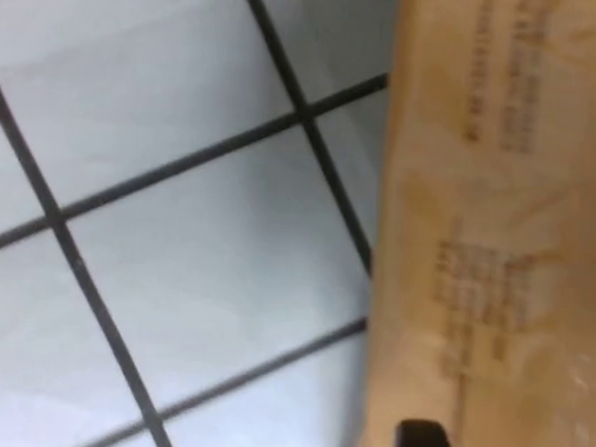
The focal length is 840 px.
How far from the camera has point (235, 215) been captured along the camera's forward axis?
0.154m

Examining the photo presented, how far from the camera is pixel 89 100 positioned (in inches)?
6.01

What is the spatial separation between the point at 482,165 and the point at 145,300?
0.212ft

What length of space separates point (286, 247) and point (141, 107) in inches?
1.41

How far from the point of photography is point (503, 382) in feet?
0.441

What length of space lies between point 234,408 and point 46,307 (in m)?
0.038

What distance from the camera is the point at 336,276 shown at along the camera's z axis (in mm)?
155

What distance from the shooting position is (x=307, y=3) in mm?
156

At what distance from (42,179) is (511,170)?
8.1 cm

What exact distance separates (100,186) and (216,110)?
25 mm

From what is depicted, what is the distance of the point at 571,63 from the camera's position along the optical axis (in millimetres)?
124

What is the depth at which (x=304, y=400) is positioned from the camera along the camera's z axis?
15.4cm

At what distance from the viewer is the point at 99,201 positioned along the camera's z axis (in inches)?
6.00

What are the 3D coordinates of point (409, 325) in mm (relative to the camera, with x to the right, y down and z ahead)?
(19, 17, 141)

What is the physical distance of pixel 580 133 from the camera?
12.5 cm

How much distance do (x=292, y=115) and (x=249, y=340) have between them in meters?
0.042

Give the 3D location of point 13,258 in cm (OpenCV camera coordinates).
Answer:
(-5.0, 0.6, 15.1)

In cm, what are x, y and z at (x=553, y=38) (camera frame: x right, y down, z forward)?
(3.8, -2.7, 12.4)
